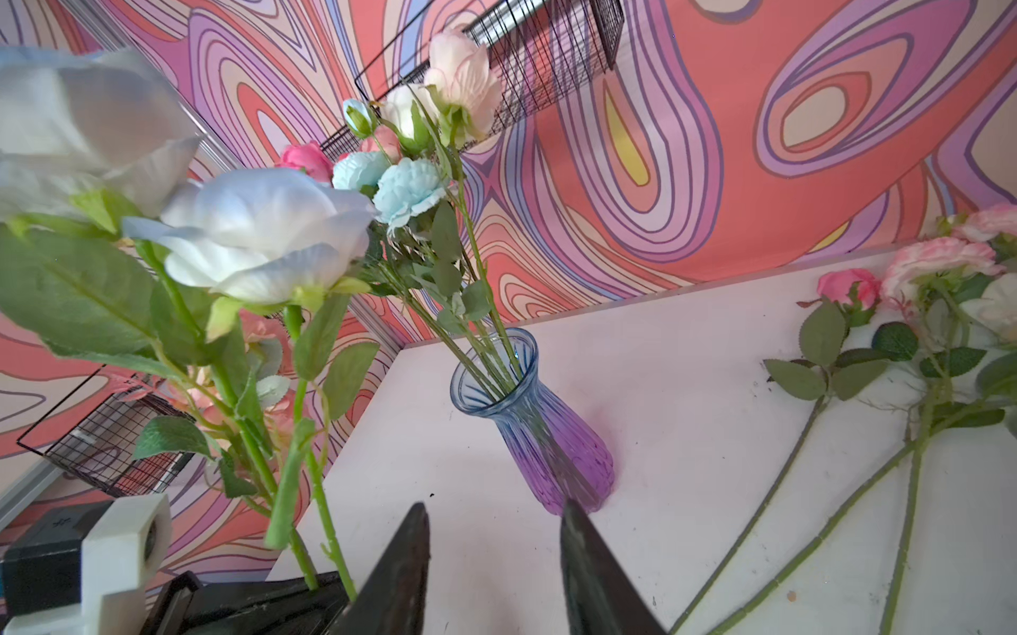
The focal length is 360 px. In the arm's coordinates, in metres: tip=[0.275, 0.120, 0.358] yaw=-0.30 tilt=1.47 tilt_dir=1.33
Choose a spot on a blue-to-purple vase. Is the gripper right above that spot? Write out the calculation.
Blue-to-purple vase: pixel (555, 439)
Going straight down, the gripper lands: below the image
Offset right in the image ≈ -0.045 m
Offset up in the image ≈ 0.196 m
Image right, in the arm's axes = (cos(yaw), sin(yaw)) = (cos(-0.30), sin(-0.30)) = (0.955, -0.296)
Image up, in the arm's axes = (-sin(yaw), cos(yaw)) = (0.296, 0.955)
Move = offset right · image right + offset up · image up = -0.045 · (0.955, -0.296) + 0.196 · (0.296, 0.955) = (0.015, 0.201) m
New position = tip + move = (0.275, 0.120) + (0.015, 0.201) = (0.290, 0.321) m
Distance to move = √(0.015² + 0.201²) = 0.202 m
Lined up (within 0.02 m)? 0.202 ≥ 0.02, so no
